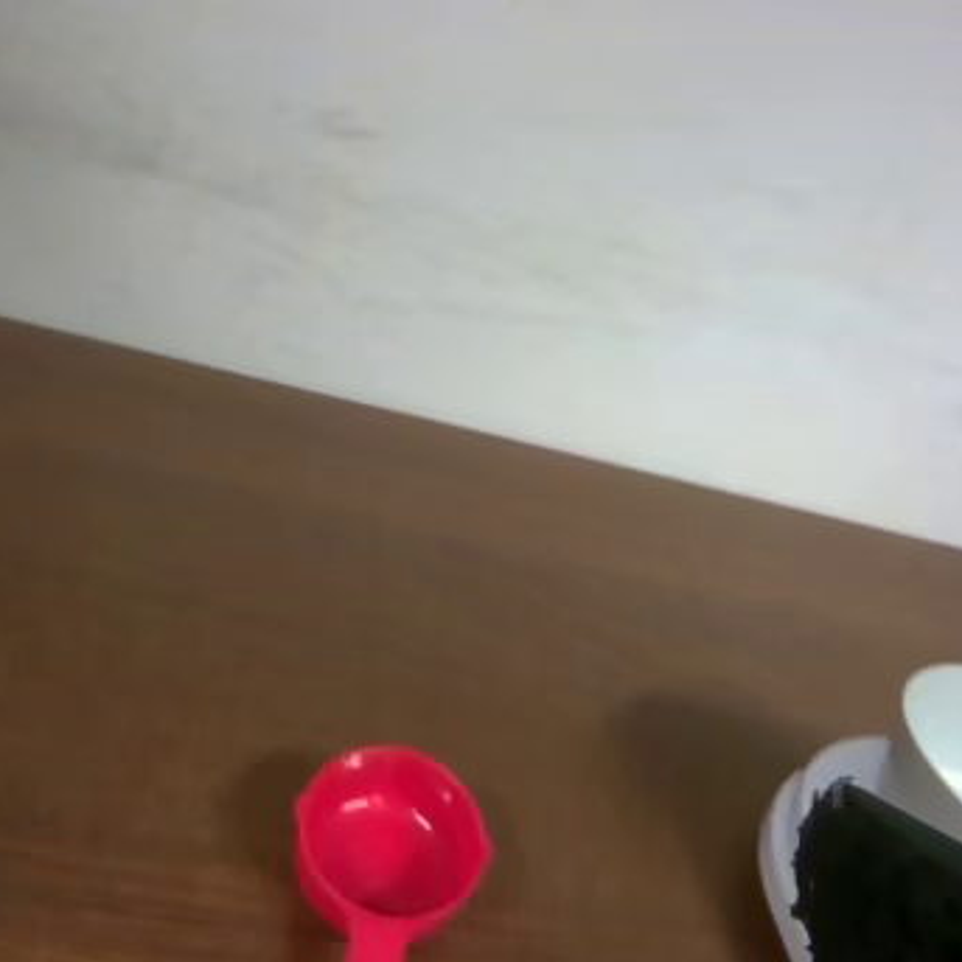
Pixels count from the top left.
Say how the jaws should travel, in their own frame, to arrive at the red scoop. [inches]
Should be 0.0 inches to the right, 6.2 inches down and 5.9 inches forward.
